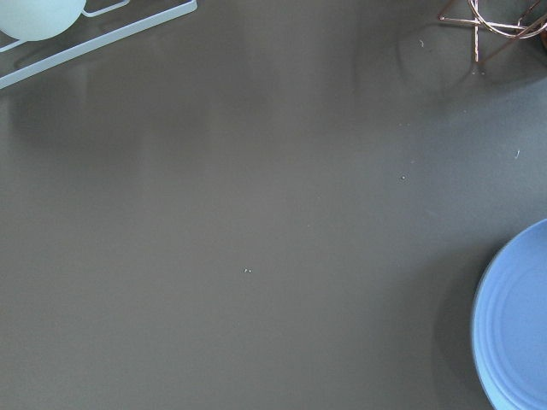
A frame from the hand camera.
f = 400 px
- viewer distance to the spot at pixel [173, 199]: 36.8 centimetres.
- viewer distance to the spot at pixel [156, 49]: 37.8 centimetres.
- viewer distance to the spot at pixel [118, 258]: 36.0 centimetres.
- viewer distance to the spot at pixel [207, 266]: 36.6 centimetres.
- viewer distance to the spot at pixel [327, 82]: 39.0 centimetres.
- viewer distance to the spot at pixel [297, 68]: 38.9 centimetres.
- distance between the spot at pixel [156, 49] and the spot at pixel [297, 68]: 13.5 centimetres.
